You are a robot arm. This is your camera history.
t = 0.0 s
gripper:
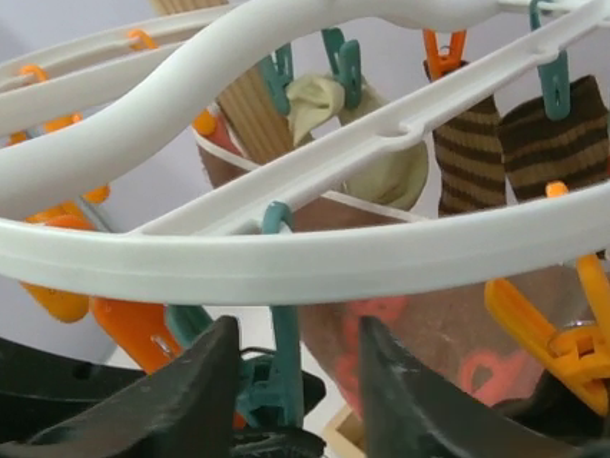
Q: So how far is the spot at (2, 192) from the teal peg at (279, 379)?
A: About 94 mm.
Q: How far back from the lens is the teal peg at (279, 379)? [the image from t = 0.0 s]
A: Maybe 156 mm.
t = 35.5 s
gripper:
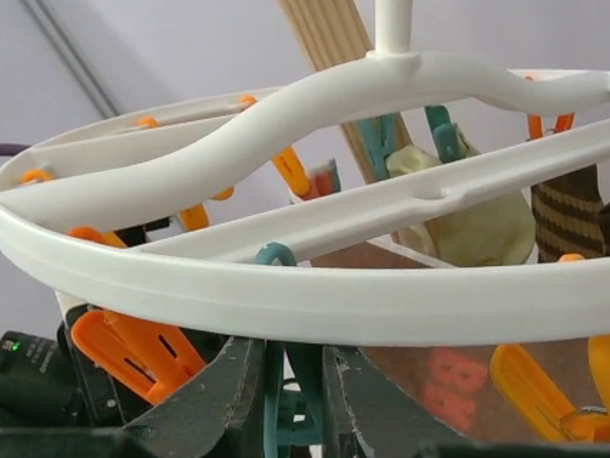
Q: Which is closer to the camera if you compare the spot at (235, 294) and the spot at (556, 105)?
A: The spot at (235, 294) is closest.
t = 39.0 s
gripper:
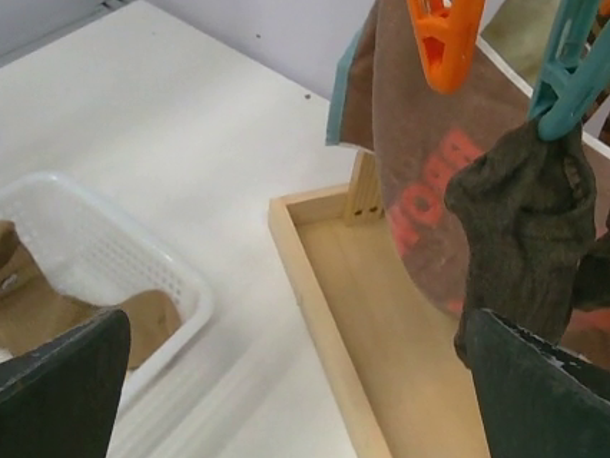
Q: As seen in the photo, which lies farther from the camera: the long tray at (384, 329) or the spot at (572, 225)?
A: The long tray at (384, 329) is farther.
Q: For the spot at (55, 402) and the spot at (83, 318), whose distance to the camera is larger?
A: I think the spot at (83, 318).
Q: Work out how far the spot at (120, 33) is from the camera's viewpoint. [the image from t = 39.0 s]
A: Roughly 849 mm.
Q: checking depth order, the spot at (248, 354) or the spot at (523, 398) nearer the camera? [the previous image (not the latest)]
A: The closer one is the spot at (248, 354).
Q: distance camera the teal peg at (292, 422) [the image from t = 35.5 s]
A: I'd estimate 133 mm.
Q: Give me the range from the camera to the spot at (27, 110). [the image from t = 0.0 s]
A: The depth is 205 mm.
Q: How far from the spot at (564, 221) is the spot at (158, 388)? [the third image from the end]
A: They're about 95 mm apart.
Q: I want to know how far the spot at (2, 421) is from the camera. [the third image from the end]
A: Around 176 mm.
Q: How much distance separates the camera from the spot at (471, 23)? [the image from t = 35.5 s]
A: Roughly 518 mm.
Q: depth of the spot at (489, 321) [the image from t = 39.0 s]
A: Looks like 143 mm.
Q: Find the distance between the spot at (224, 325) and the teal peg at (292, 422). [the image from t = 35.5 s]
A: Somewhere around 29 mm.
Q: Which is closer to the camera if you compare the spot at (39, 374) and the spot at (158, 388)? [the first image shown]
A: It looks like the spot at (158, 388) is nearer.
